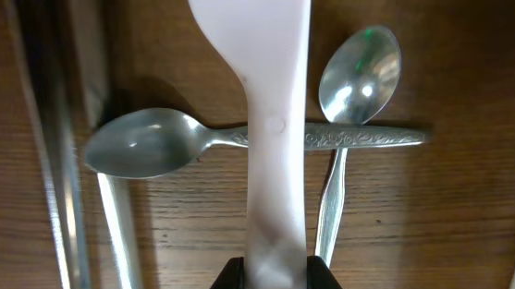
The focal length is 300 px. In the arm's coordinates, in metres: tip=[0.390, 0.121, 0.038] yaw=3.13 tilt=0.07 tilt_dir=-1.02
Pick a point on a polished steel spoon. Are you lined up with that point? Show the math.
Polished steel spoon: at (151, 141)
Spot straight below the gripper: (275, 272)
Offset right in the image ≈ -0.051 m
Offset up in the image ≈ 0.031 m
Image right, in the arm's axes = (cos(yaw), sin(yaw)) = (cos(3.13), sin(3.13)) = (-1.000, 0.012)
Image up, in the arm's axes = (-sin(yaw), cos(yaw)) = (-0.012, -1.000)
Move = offset right * image right + offset up * image up = -0.051 * (-1.000, 0.012) + 0.031 * (-0.012, -1.000) = (0.051, -0.032) m
New position = tip + move = (0.390, 0.121) + (0.051, -0.032) = (0.441, 0.089) m
Distance to move = sqrt(0.051^2 + (-0.032)^2) = 0.060 m
Lined up (within 0.02 m)? 0.060 >= 0.02, so no
